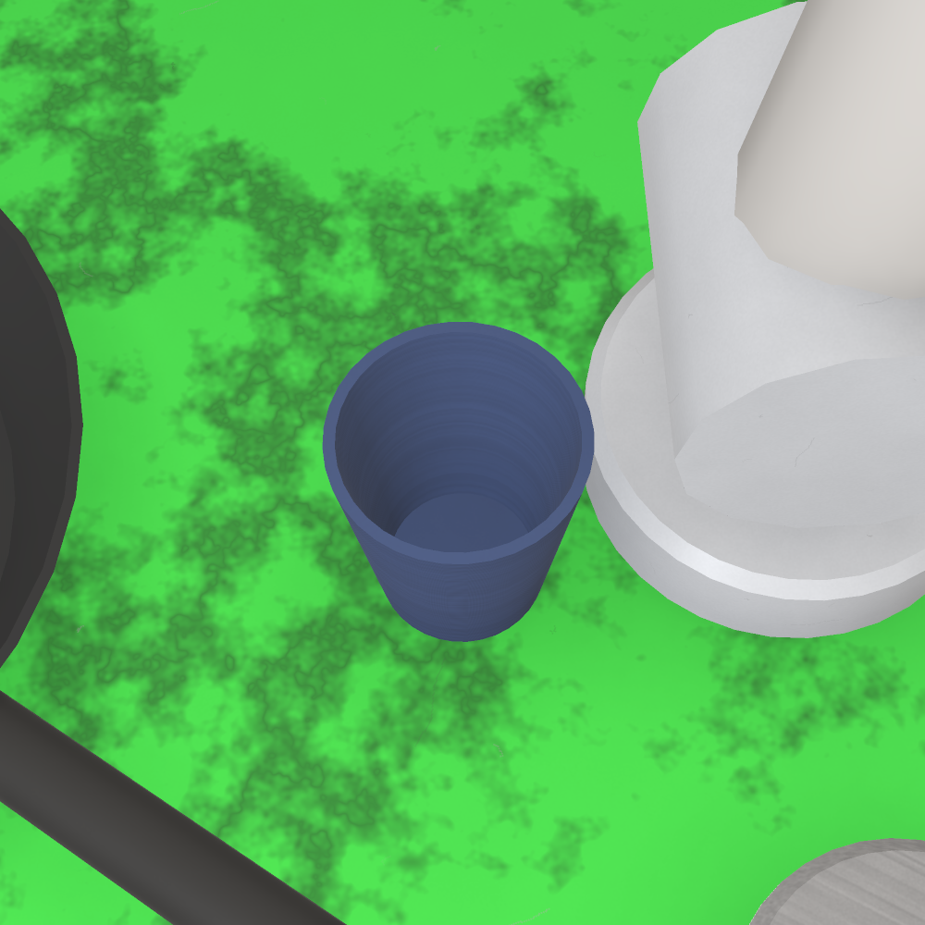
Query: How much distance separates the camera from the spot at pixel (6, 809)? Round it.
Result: The spot at pixel (6, 809) sits about 19in away.
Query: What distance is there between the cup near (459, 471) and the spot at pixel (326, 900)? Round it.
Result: Best guess: 5in.
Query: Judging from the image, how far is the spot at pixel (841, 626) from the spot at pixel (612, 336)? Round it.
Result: That's roughly 4in.
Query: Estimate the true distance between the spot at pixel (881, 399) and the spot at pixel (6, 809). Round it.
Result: It comes to 10in.
